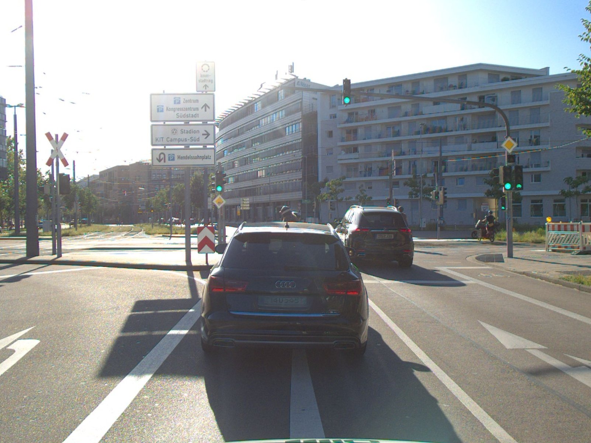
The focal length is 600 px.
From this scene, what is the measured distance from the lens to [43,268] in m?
19.1

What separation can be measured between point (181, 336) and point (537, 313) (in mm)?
5837

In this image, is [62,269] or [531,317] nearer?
[531,317]

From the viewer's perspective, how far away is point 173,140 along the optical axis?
18477 millimetres

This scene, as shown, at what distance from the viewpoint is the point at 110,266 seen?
63.9ft

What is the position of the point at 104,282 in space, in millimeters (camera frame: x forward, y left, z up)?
(14123, 4501, -1370)

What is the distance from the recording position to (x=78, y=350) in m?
7.01

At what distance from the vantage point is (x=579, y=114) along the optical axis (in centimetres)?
1220

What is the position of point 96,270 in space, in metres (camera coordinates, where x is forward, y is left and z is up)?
(17.78, 5.89, -1.40)

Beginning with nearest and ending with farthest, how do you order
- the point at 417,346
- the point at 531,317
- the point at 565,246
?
the point at 417,346 < the point at 531,317 < the point at 565,246

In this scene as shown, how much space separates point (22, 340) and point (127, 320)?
1525mm

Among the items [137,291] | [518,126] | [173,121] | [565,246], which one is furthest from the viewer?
[518,126]

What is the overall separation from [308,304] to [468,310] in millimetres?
4865

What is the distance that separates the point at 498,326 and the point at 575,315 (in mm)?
1881

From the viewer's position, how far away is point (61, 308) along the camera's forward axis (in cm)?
1050

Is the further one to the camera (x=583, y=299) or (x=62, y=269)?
(x=62, y=269)

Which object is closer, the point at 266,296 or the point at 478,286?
the point at 266,296

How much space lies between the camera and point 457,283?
45.3 ft

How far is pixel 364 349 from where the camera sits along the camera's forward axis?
5986mm

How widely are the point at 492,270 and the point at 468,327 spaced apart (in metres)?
8.93

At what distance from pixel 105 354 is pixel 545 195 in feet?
263

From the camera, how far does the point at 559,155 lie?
77113 mm

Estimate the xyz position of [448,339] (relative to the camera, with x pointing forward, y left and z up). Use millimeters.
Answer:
(7691, -1973, -1455)
